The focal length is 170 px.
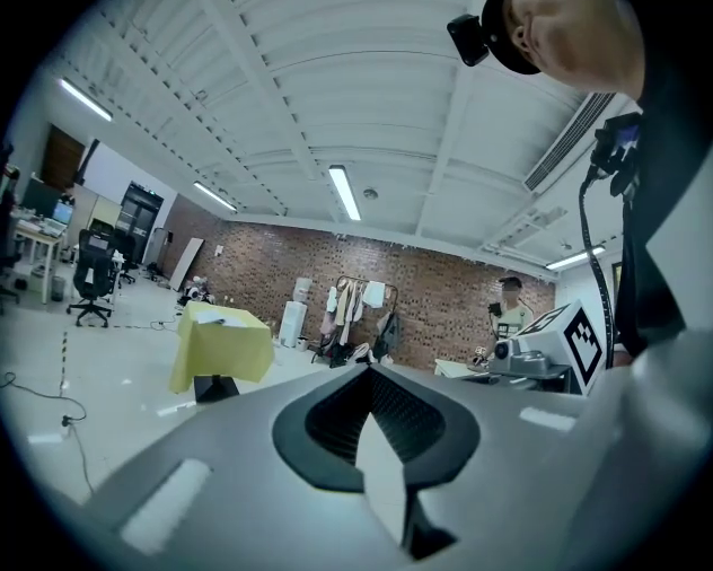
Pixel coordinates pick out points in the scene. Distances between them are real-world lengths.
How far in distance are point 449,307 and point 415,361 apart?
1195mm

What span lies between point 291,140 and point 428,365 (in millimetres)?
4035

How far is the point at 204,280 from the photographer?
402.1cm

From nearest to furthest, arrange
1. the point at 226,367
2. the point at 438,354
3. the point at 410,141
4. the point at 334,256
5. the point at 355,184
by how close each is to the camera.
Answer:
the point at 226,367
the point at 410,141
the point at 355,184
the point at 438,354
the point at 334,256

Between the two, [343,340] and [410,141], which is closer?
[410,141]

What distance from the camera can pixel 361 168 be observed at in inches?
83.70

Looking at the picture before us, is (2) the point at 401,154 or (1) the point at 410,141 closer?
(1) the point at 410,141

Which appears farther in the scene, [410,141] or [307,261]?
[307,261]

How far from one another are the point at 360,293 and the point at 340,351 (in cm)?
100.5

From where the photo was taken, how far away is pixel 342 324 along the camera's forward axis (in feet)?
8.420

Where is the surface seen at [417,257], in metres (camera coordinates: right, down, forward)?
(1.202, -0.542, 3.182)

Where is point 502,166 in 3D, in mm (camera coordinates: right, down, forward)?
(1639, -1348, 1292)

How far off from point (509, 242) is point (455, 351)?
2386mm

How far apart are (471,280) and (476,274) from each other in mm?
177

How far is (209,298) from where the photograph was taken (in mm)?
3435

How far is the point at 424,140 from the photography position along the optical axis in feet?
4.641

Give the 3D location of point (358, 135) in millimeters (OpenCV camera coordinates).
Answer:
(3, -1729, 1582)

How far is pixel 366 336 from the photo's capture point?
312.8cm

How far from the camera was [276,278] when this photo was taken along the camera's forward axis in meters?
3.653

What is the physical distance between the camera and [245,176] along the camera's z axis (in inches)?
101.54

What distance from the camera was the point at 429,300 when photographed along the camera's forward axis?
9.910 ft

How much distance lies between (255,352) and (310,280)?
2205mm

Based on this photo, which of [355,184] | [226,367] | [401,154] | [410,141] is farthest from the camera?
[355,184]
